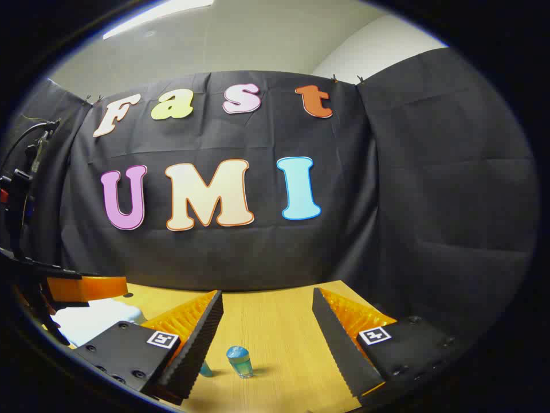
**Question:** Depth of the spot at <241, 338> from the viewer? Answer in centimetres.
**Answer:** The camera is 39.5 cm from the spot at <241, 338>.

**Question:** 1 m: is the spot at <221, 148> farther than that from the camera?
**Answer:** nope

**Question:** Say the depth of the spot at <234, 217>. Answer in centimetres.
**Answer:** 71.1 cm or so.

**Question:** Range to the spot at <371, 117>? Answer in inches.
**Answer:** That's 33.8 in.

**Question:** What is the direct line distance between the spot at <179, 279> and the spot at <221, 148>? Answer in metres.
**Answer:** Approximately 0.680 m.

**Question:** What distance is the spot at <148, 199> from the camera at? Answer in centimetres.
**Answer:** Its depth is about 63.8 cm.

